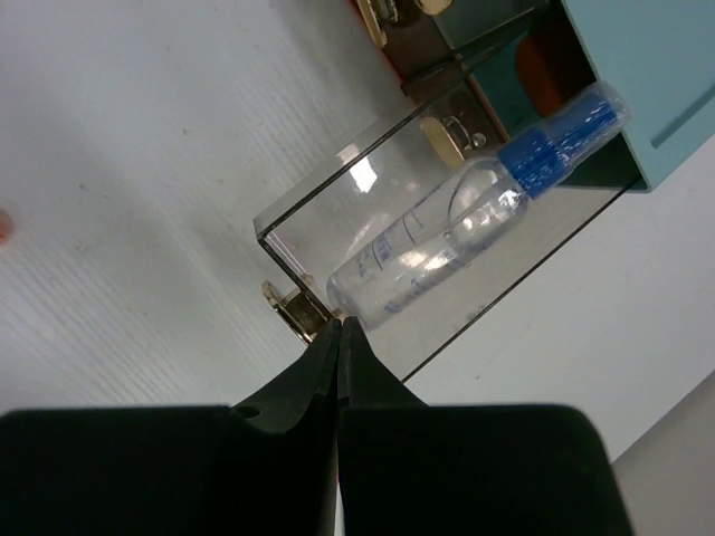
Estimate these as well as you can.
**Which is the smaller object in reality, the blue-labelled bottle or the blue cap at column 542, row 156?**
The blue cap.

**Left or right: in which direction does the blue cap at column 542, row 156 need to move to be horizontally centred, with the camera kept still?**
Left.

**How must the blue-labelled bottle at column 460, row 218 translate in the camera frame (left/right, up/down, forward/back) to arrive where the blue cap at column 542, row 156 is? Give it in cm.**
Right by 2.9 cm, up by 2.2 cm, back by 0.4 cm.

